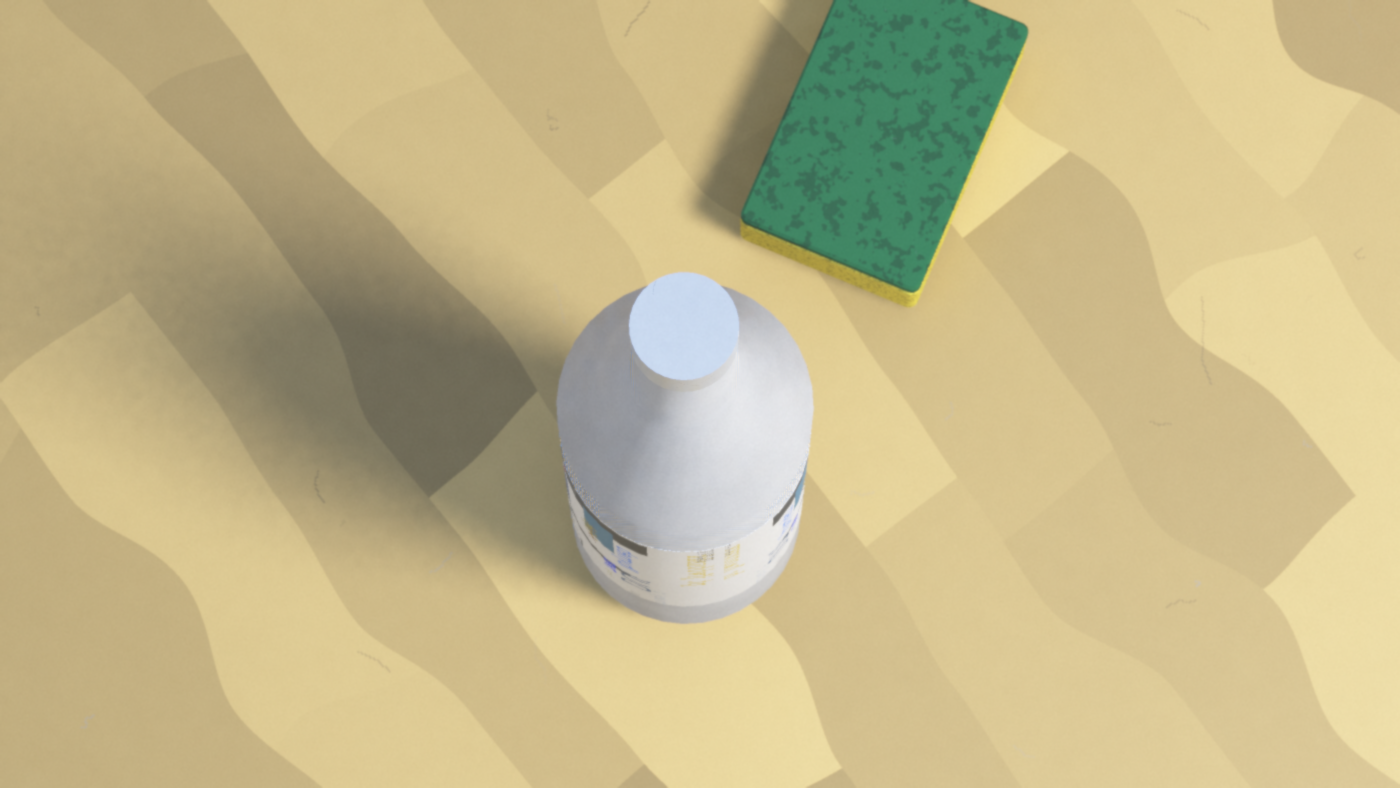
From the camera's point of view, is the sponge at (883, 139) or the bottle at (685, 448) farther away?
the sponge
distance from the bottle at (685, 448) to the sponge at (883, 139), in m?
0.25 m
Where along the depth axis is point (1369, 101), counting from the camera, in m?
1.66 m
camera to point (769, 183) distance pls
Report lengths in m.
1.62 m
